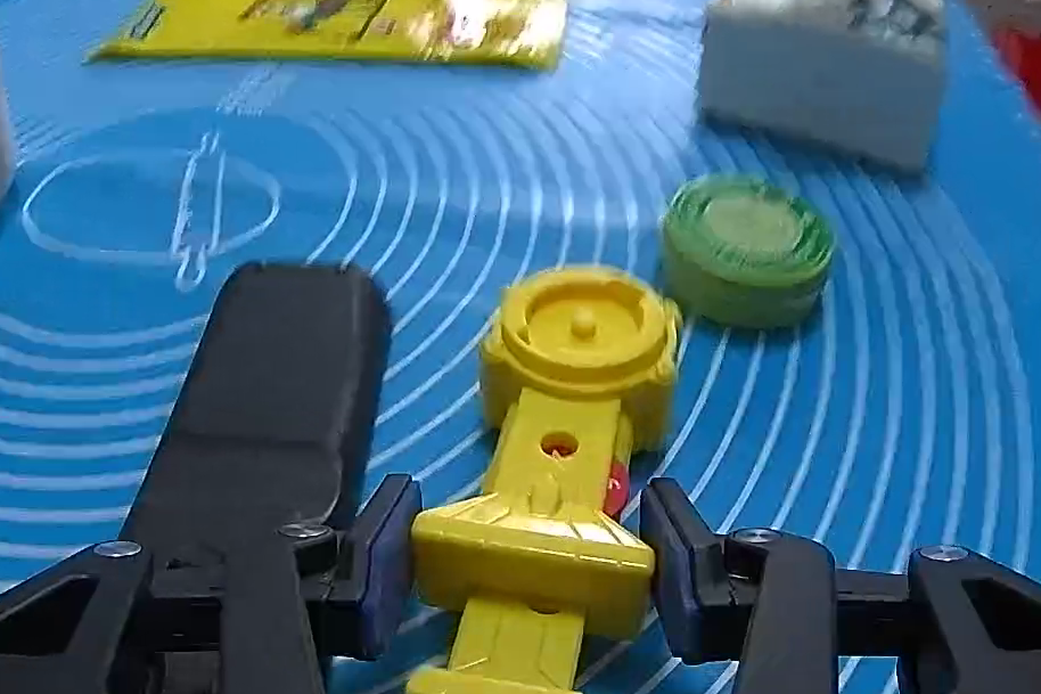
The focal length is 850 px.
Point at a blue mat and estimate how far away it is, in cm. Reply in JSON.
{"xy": [493, 144], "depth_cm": 29.7}
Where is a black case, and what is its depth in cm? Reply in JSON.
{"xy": [288, 372], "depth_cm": 19.1}
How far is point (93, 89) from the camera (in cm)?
32.7
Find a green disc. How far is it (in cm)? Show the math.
Position in the image: (749, 252)
Endpoints: (660, 226), (825, 281)
Size in pixels = √((825 − 660)² + (281 − 226)²) = 174 px
Real size ≈ 4.8 cm
Depth = focal length × real size ÷ size in pixels = 850 × 4.8 ÷ 174 = 23.4 cm
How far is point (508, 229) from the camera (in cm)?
25.9
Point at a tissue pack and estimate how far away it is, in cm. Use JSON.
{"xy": [824, 64], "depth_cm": 28.6}
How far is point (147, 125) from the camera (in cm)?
30.1
